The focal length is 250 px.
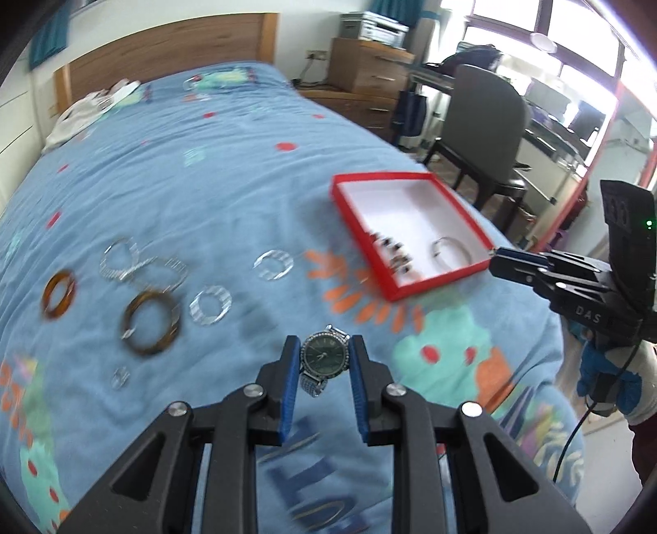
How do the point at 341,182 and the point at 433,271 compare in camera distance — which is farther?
the point at 341,182

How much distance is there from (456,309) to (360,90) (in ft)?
5.638

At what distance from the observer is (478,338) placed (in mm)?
261

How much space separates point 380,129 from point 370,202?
1.703 metres

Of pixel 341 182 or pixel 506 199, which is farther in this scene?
pixel 506 199

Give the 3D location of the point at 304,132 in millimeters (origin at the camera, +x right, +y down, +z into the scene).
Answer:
(-54, -371, 571)

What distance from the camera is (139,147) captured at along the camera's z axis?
0.453 meters

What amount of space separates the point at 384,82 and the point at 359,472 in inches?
79.08

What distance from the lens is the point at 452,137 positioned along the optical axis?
91.5 cm

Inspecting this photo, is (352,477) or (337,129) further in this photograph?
(337,129)

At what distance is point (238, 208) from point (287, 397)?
31.8 centimetres

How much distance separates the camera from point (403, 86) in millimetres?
1440

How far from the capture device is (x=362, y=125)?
1.622 m

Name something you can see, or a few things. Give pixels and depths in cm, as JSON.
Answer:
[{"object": "watch", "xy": [325, 357], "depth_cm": 11.1}]

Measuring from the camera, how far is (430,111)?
4.859ft

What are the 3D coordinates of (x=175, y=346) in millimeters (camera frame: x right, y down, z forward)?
(-150, 70, 214)

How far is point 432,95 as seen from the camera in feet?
4.578

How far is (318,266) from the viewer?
0.971ft
